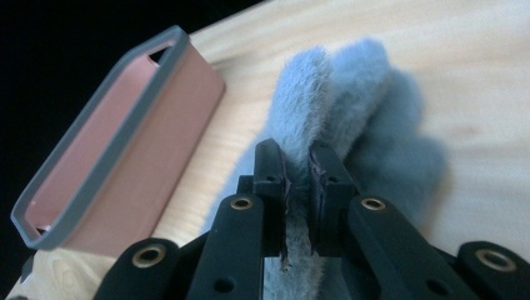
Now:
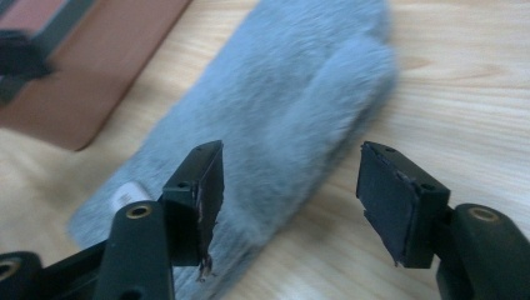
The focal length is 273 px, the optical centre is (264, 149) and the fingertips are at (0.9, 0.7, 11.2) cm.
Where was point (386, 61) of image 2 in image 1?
[438, 145]
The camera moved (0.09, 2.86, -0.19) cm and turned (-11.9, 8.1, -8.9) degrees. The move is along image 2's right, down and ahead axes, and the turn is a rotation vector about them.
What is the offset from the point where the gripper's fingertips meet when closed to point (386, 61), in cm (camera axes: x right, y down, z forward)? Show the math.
Same point in image 1: (438, 145)
Lens distortion: small
Without the rotation = (438, 145) rotated by (11.9, -8.1, 8.9) degrees = (393, 113)
Disparity in y = 113 - 61 = 52 px
Pixels from centre = 113 - 149 = -36 px
Depth = (focal length · move down - pixels from centre · move ahead) / disparity = (273 · 2.86 - (-36) · (-0.19)) / 52 = (780.78 - 6.84) / 52 = 773.94 / 52 = 14.9 cm
Right of the camera = (x - centre x) · depth / focal length = (386 - 264) · 14.9 / 273 = 6.7 cm
Down from the camera = (y - centre y) · depth / focal length = (61 - 149) · 14.9 / 273 = -4.8 cm
Offset = (right, down, depth) - fingertips = (6.7, -4.8, 14.9) - (0.9, 0.7, 11.2) = (5.8, -5.5, 3.7) cm
Is that point where the fingertips would close? no
